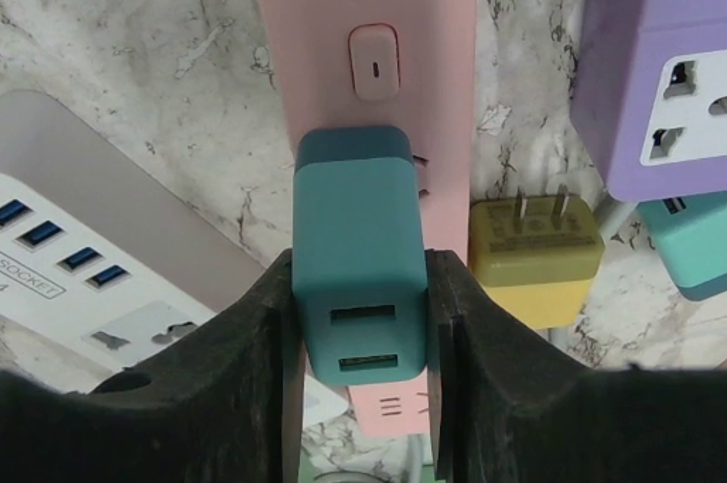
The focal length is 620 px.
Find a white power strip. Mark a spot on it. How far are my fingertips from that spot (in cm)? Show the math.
Where the fingertips would meet: at (370, 257), depth ≈ 14.9 cm
White power strip: at (30, 219), depth ≈ 15.2 cm
Forward = object depth - fingertip depth = 15.2 - 14.9 = 0.3 cm
Right of the fingertips ≈ -8.5 cm
Down from the fingertips ≈ -0.9 cm
Total distance = sqrt(forward^2 + right^2 + down^2) = sqrt(0.3^2 + (-8.5)^2 + (-0.9)^2) = 8.6 cm
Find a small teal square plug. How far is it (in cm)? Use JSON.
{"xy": [726, 237], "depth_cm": 19.2}
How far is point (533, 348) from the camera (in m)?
0.08
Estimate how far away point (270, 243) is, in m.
0.21
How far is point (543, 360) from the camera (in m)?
0.08
